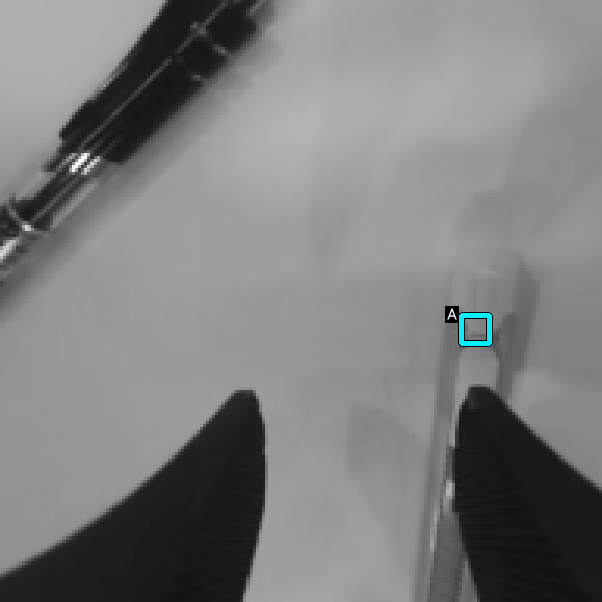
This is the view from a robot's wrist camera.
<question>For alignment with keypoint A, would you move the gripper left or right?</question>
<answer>right</answer>
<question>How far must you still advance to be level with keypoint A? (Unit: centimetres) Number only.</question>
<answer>1.9</answer>
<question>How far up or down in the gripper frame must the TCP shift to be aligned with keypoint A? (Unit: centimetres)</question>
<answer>0.6 up</answer>
